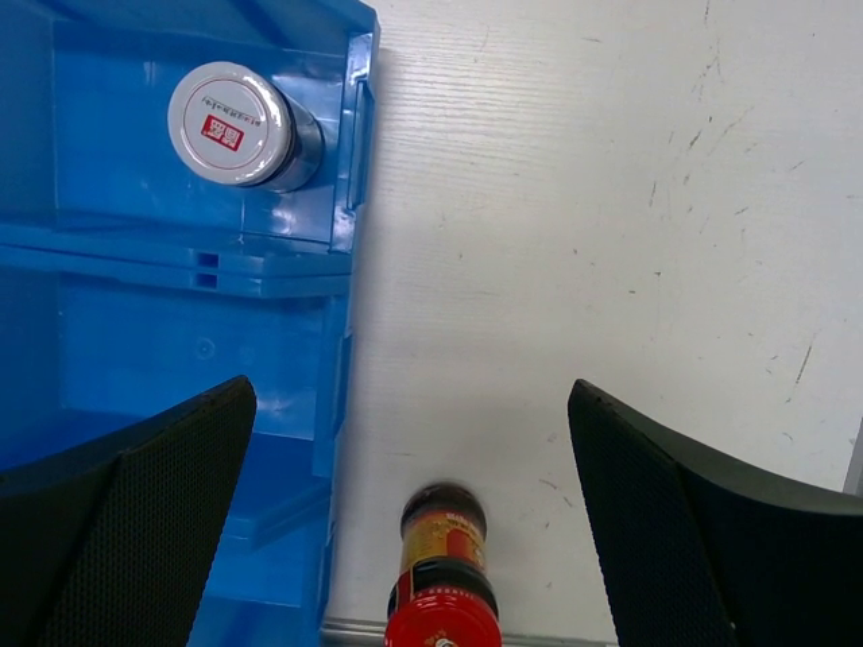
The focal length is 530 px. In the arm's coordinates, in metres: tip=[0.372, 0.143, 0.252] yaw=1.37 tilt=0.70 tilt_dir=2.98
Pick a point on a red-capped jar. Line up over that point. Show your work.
Red-capped jar: at (442, 595)
Going straight down, the gripper lands at: (435, 293)
Gap right in the image ≈ 0.010 m
Gap up in the image ≈ -0.152 m
Image right, in the arm's axes = (cos(yaw), sin(yaw)) = (cos(1.37), sin(1.37)) = (0.199, 0.980)
Image up, in the arm's axes = (-sin(yaw), cos(yaw)) = (-0.980, 0.199)
Move = gap right × image right + gap up × image up = 0.010 × (0.199, 0.980) + (-0.152) × (-0.980, 0.199) = (0.151, -0.020) m
New position = tip + move = (0.372, 0.143) + (0.151, -0.020) = (0.523, 0.123) m
Distance to move = √(0.151² + (-0.020)²) = 0.152 m
Lined up before the move (within 0.02 m)? 0.152 ≥ 0.02, so no
